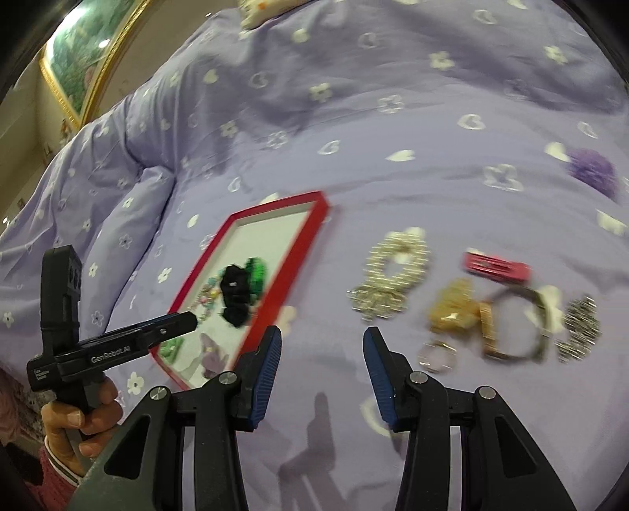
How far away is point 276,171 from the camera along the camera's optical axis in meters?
0.439

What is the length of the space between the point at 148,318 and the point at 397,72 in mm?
677

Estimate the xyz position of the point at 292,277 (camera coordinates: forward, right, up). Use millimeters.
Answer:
(261, -30, -8)

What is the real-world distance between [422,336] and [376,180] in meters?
0.211

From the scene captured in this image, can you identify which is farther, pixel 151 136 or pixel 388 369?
pixel 151 136

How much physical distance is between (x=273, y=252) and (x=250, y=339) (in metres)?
0.143

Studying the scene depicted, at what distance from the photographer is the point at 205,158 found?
0.550 metres

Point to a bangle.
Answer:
(515, 318)

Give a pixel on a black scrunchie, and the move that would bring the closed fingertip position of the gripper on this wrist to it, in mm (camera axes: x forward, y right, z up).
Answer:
(236, 295), offset (125, -92, 9)

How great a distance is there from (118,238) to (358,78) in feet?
2.478

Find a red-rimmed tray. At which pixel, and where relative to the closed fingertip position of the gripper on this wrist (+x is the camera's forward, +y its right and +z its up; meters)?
[303, 244], offset (0.147, -0.020, 0.066)

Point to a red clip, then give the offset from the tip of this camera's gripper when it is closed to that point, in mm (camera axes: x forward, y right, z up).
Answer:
(497,267), offset (25, 140, 38)

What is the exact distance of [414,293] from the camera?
18.9 cm

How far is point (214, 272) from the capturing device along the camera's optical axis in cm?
37.6

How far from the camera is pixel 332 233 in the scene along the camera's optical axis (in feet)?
0.935

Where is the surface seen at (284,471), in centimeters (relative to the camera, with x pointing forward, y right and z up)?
(12.9, -2.5, -14.5)

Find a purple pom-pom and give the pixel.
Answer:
(594, 169)

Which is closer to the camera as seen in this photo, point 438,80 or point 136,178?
point 438,80

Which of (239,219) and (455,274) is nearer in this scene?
(455,274)

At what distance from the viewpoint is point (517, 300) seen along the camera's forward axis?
0.460 feet

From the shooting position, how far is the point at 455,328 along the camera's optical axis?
0.153m

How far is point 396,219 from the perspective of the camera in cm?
24.5

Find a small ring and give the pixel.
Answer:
[436,354]
